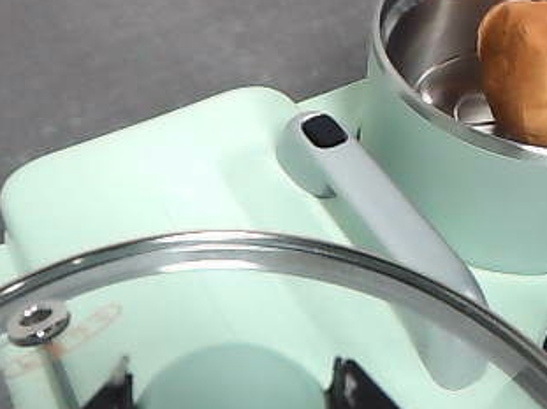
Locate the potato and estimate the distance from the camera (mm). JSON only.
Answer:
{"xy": [546, 69], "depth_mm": 378}

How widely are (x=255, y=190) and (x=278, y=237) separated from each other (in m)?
0.198

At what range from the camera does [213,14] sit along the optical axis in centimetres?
62.6

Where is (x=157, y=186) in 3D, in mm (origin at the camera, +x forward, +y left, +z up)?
(396, 58, 9)

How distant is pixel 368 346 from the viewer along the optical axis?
198mm

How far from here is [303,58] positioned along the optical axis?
0.592 m

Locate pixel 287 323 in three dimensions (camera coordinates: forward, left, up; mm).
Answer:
(197, -3, -29)

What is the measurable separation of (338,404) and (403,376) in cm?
9.4

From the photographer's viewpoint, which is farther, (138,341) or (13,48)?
(13,48)

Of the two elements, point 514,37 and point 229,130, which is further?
point 229,130

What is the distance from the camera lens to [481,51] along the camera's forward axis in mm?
419

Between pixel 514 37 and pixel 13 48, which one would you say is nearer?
pixel 514 37

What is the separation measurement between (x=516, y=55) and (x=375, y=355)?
0.780 ft

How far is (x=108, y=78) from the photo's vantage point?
576mm

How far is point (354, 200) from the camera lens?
0.343m

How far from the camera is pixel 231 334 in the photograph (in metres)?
0.192

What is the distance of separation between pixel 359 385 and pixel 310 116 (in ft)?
0.900

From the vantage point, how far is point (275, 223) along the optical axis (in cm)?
38.4
